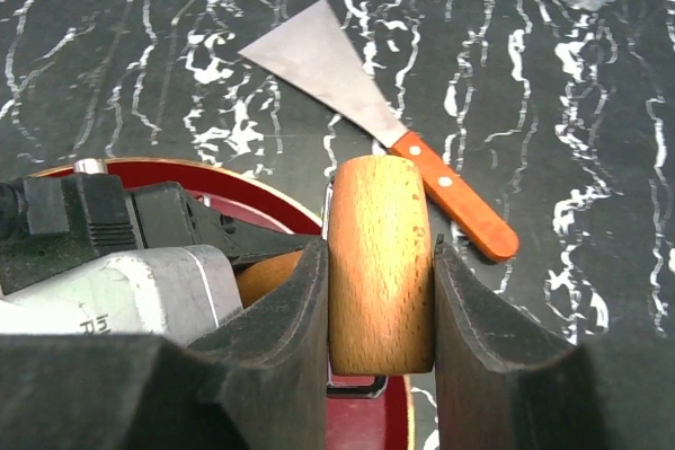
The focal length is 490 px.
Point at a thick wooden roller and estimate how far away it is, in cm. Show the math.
Position in the image: (380, 240)
Endpoints: (377, 156), (382, 373)
Size in pixels = √((382 - 377)² + (373 - 156)²) = 217 px
Actual size ≈ 6.0 cm
Depth = focal length · actual size / size in pixels = 490 · 6.0 / 217 = 13.5 cm
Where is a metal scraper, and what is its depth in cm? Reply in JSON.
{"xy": [303, 50], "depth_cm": 36.5}
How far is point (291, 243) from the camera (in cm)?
20.8
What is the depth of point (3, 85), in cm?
30.4
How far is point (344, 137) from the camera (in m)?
0.355
